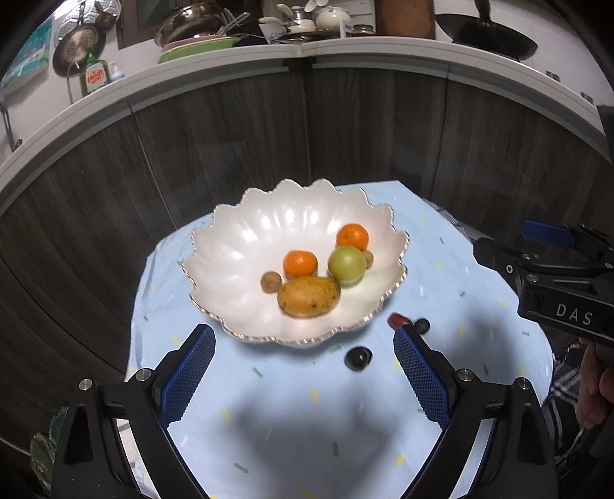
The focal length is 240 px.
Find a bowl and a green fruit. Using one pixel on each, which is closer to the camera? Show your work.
Bowl: at (248, 238), depth ≈ 36.7 cm
Green fruit: at (346, 262), depth ≈ 27.7 cm
Depths: 27.7 < 36.7
Answer: green fruit
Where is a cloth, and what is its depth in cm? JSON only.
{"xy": [276, 422], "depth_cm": 19.5}
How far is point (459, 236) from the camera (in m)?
0.343
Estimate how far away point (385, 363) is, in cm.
23.0
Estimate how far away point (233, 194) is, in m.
0.556
